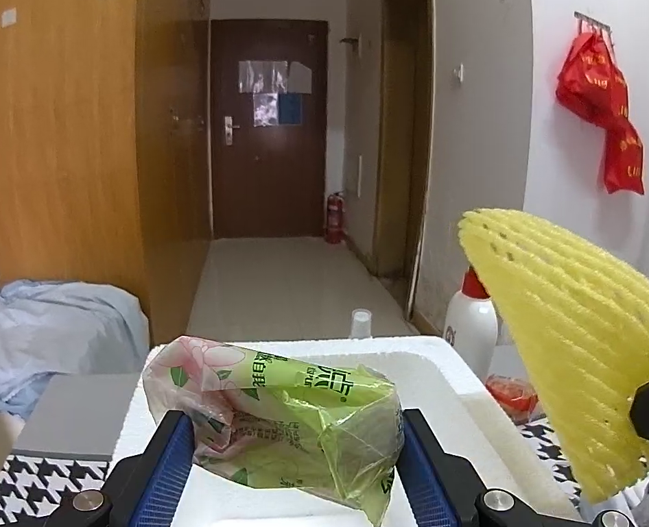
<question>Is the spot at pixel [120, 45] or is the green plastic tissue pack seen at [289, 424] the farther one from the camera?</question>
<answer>The spot at pixel [120, 45].</answer>
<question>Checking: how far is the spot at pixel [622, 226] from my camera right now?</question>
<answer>Approx. 1444 millimetres.</answer>
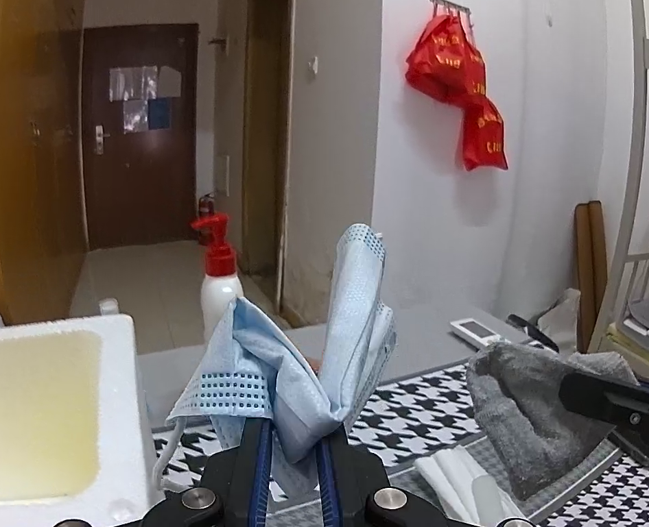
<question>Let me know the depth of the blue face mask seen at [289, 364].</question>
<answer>Approx. 110 millimetres.</answer>
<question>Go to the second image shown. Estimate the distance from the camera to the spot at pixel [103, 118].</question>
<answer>Approx. 3153 millimetres.</answer>
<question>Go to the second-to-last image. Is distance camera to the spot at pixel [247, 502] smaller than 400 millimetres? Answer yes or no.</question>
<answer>Yes.</answer>
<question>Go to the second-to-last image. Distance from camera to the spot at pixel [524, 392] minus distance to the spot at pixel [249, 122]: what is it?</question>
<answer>Approx. -3145 millimetres.</answer>
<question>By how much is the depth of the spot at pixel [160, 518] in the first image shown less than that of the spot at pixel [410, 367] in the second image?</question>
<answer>432 millimetres.</answer>
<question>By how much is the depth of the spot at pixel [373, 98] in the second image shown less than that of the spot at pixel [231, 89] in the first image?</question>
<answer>2057 millimetres.</answer>
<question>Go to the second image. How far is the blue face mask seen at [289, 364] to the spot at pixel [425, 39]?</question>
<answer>Approx. 1477 millimetres.</answer>
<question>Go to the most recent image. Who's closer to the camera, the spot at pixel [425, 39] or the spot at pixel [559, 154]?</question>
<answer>The spot at pixel [425, 39].</answer>
